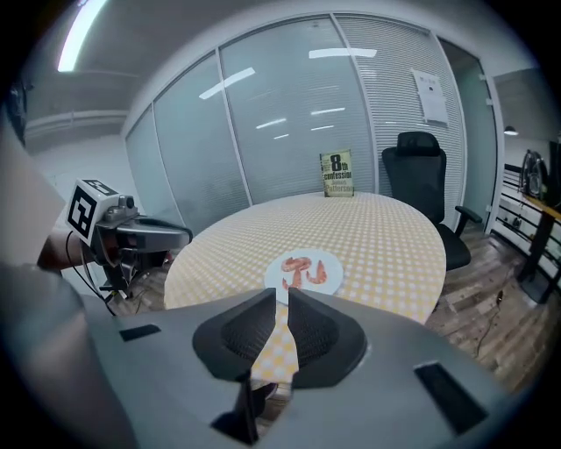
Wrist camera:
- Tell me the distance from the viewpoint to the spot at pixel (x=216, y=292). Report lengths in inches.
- 9.8 in
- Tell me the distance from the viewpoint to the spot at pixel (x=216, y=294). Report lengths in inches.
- 9.7 in
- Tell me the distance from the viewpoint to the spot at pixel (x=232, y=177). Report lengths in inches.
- 45.2 in
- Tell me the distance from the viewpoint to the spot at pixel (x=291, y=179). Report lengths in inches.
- 41.6 in
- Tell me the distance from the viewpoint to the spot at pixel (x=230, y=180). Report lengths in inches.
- 45.8 in
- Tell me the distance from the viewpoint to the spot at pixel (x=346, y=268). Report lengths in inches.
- 9.4 in
